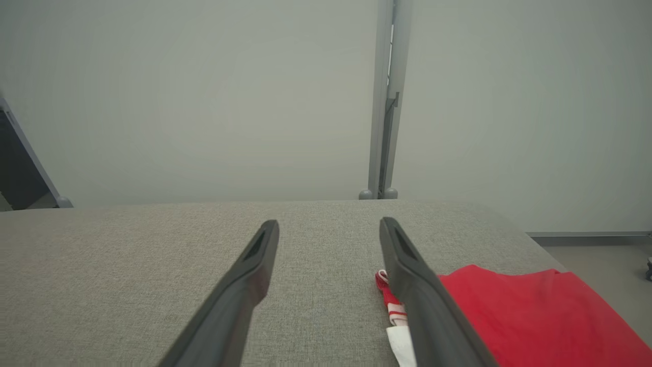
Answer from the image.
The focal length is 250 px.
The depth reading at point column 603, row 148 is 64.8 centimetres.
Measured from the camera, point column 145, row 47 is 53.3 centimetres away.
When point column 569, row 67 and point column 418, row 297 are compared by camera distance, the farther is point column 569, row 67.
